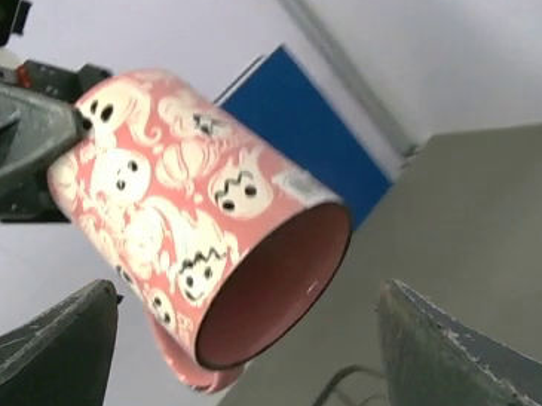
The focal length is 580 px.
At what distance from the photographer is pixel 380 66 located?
96.1 cm

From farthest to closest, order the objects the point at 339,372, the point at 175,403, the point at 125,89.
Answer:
the point at 175,403 > the point at 339,372 > the point at 125,89

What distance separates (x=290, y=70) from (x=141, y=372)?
0.508 m

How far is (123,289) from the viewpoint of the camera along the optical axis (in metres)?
0.865

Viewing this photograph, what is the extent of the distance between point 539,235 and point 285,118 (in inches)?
15.47

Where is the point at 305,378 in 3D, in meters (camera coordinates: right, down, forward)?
(0.043, 0.224, 0.740)

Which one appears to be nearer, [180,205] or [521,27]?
[180,205]

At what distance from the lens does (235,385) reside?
0.836m

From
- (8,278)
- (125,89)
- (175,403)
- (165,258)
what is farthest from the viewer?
(175,403)

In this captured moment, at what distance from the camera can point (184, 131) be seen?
228 millimetres

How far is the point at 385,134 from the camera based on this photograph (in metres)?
1.040

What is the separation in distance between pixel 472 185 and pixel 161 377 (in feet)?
1.782

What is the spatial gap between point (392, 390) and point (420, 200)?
0.760 metres

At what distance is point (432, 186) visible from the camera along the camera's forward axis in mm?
873

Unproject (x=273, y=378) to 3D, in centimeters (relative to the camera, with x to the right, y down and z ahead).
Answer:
(0.4, 23.7, 78.4)

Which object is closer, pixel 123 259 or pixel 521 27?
pixel 123 259

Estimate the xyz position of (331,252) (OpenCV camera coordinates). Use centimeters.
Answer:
(2.5, 2.0, 23.8)

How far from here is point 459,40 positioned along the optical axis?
802mm

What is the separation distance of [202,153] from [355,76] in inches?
32.40

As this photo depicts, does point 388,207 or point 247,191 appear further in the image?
point 388,207

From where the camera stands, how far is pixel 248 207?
20.3cm

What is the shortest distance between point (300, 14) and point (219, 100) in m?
0.202

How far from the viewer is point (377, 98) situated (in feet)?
3.343
